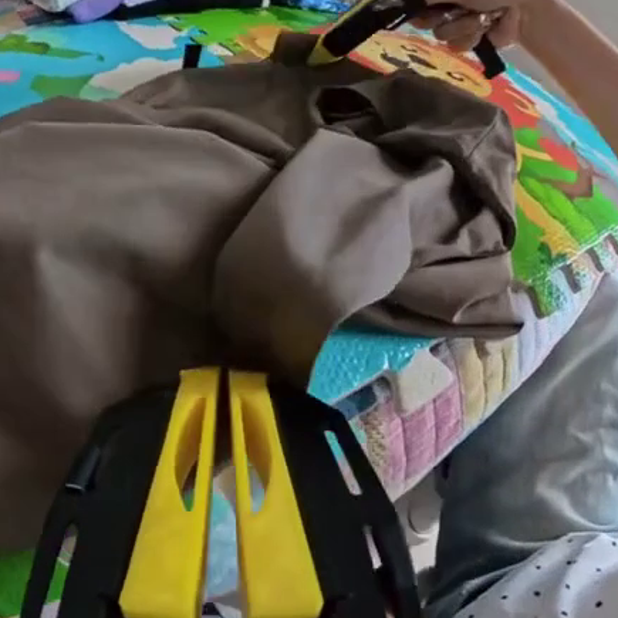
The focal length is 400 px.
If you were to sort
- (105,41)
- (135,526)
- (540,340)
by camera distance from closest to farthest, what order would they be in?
(135,526), (540,340), (105,41)

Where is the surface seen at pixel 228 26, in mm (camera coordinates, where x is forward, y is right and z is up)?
(586, -112, 482)

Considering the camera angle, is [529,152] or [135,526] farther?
[529,152]

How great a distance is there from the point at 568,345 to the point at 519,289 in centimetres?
26.1

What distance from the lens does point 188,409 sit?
0.317 ft

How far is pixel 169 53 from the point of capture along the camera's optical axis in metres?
0.471

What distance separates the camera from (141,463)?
0.078 m

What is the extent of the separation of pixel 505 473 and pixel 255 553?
550 millimetres

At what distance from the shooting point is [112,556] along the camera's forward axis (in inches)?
2.26

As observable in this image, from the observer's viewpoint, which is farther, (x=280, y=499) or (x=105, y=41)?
(x=105, y=41)

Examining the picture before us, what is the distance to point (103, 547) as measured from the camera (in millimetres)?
58

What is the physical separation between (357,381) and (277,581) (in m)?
0.187

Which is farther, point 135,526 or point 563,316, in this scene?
point 563,316

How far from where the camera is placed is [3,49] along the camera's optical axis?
43.2 cm

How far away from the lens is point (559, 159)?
555 millimetres

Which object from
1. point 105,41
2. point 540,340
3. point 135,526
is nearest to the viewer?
point 135,526

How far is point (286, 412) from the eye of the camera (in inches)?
3.94

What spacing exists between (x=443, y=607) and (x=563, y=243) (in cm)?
43.9

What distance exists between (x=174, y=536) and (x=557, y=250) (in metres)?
0.445

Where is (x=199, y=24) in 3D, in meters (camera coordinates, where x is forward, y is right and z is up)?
(0.570, -0.157, 0.482)

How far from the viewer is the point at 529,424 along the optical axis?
1.668ft

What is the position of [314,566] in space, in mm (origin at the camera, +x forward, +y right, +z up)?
(63, 3, -46)

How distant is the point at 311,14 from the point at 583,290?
0.732 meters
